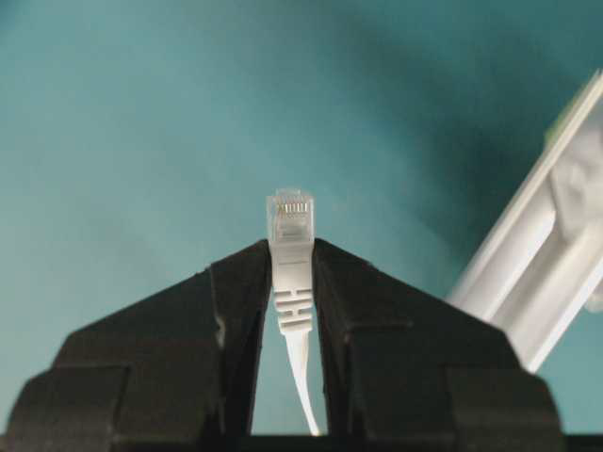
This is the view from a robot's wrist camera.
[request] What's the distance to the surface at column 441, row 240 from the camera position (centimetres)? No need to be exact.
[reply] Maybe 21 cm.
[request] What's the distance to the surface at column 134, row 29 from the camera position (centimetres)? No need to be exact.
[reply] Maybe 23 cm.
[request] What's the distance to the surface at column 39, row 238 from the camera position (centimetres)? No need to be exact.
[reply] Maybe 25 cm.
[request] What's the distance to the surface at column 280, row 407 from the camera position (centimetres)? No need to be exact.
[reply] Maybe 22 cm.
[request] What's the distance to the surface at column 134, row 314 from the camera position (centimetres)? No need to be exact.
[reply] Maybe 9 cm.
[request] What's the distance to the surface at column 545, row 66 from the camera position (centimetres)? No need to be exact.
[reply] Maybe 20 cm.
